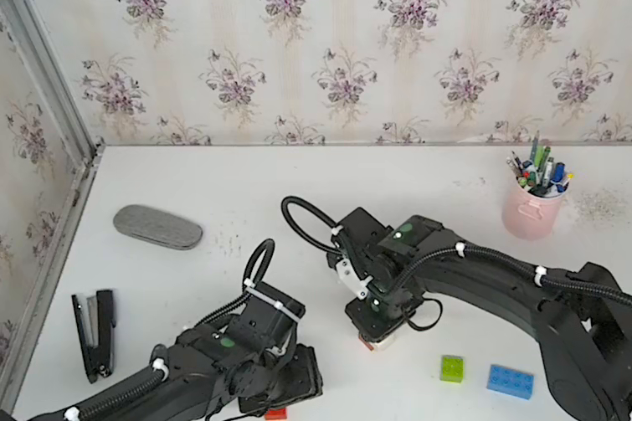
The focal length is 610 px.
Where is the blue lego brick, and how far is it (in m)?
(500, 378), 0.897 m
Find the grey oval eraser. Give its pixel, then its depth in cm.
(154, 224), 104.6 cm
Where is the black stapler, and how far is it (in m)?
(96, 312), 0.955 m
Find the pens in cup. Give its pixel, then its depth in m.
(540, 176), 1.058 m
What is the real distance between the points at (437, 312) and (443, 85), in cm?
53.3
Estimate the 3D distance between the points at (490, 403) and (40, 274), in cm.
79.4
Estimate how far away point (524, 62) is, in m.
1.13
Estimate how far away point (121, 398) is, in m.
0.51
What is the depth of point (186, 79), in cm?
113.9
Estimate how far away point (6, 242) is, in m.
0.99
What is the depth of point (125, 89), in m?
1.15
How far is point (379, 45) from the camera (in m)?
1.10
